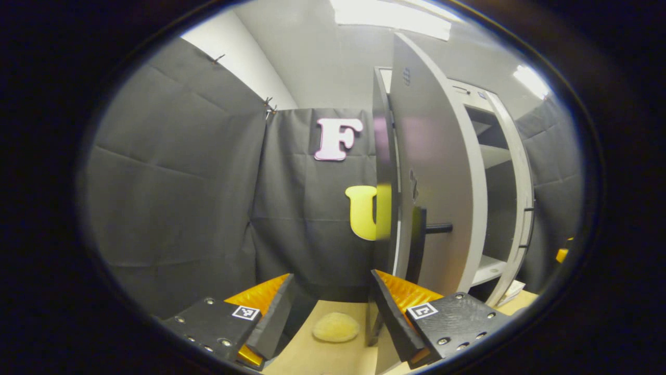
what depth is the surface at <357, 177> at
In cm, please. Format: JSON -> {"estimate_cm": 91.4}
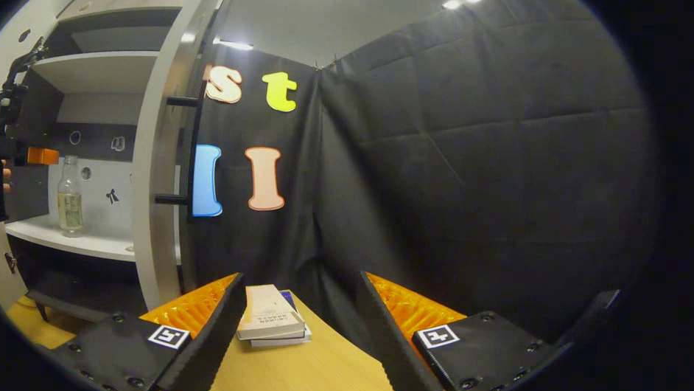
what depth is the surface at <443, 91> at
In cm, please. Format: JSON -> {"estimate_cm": 65.5}
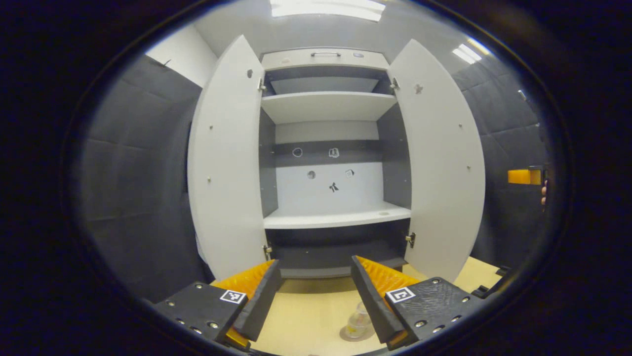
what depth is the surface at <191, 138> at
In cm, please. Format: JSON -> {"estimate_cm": 18.3}
